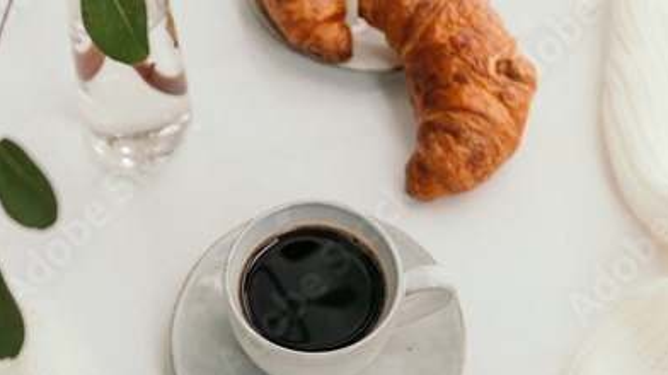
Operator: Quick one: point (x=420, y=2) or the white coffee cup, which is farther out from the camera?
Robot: Point (x=420, y=2)
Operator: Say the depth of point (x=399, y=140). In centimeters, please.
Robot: 74.2 centimeters
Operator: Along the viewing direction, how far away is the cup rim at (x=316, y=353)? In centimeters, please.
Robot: 60.8 centimeters
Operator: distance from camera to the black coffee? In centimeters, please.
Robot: 65.1 centimeters
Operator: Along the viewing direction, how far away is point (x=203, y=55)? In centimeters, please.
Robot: 76.3 centimeters
